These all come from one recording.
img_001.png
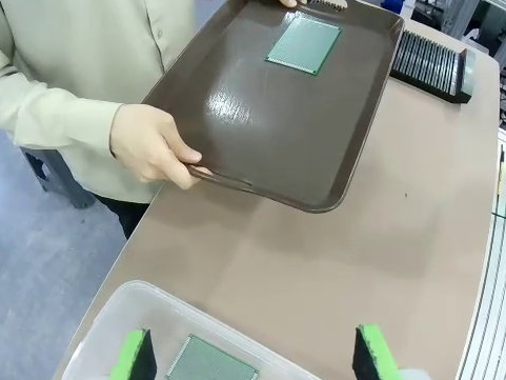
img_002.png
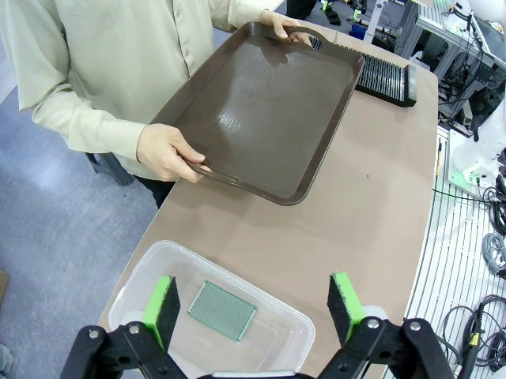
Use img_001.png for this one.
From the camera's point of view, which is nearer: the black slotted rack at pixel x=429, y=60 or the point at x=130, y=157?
the point at x=130, y=157

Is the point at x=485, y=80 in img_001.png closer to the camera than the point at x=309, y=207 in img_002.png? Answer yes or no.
no

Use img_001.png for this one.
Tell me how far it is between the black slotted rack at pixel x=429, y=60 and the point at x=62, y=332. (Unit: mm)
1572mm

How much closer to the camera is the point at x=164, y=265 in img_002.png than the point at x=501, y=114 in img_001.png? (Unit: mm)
1205mm

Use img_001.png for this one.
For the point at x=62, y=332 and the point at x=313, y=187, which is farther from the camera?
the point at x=62, y=332

